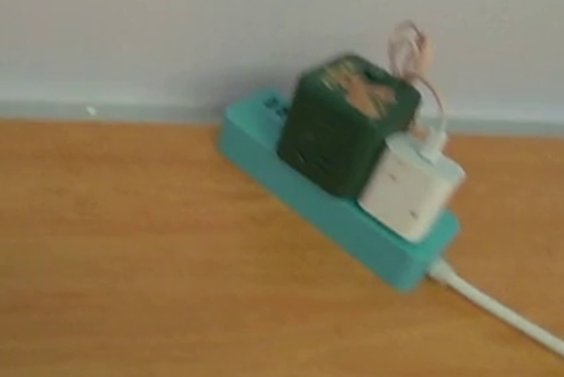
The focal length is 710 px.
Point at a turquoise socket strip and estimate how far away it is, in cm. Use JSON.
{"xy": [253, 119], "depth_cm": 44.5}
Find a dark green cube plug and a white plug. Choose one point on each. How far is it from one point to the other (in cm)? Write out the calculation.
Dark green cube plug: pixel (348, 105), depth ≈ 37.3 cm
White plug: pixel (411, 183), depth ≈ 37.8 cm
Gap across the image ≈ 5.4 cm
Depth gap = 37.8 - 37.3 = 0.5 cm
Distance = √(gap across the image² + depth gap²) = √(5.4² + 0.5²) = 5.4 cm
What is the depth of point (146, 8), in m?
0.453
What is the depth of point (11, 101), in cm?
49.2
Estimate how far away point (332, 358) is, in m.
0.372
